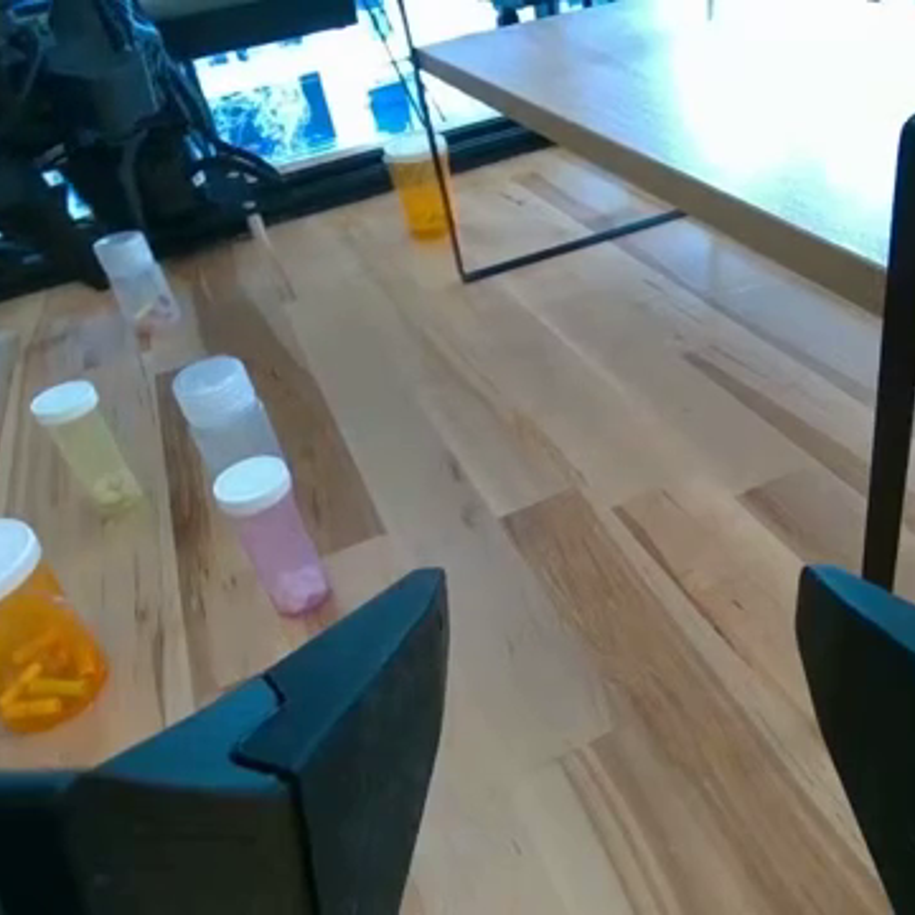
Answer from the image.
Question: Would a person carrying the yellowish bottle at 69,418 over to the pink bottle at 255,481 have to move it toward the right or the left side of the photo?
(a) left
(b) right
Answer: (b) right

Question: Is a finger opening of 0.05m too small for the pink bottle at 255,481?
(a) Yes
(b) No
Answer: (b) No

